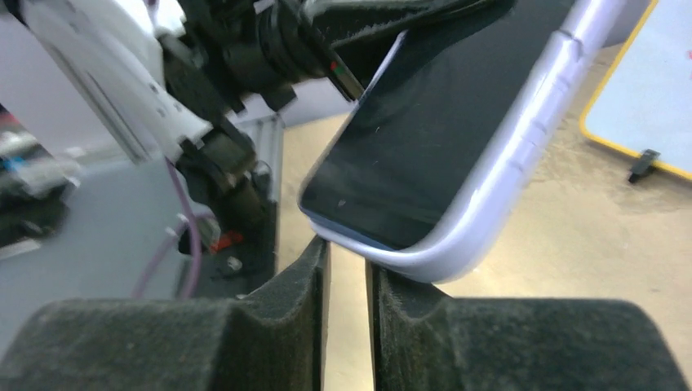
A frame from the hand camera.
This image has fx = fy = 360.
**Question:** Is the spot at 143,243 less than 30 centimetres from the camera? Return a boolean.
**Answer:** false

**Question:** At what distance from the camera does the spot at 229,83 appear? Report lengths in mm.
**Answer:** Roughly 276 millimetres.

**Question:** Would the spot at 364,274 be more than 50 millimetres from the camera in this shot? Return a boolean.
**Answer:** true

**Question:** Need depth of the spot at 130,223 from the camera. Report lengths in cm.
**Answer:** 56.6 centimetres, roughly.

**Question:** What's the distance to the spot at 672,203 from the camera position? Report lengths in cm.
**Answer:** Maybe 38.4 centimetres.

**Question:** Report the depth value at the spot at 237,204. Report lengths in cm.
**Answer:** Maybe 45.1 centimetres.

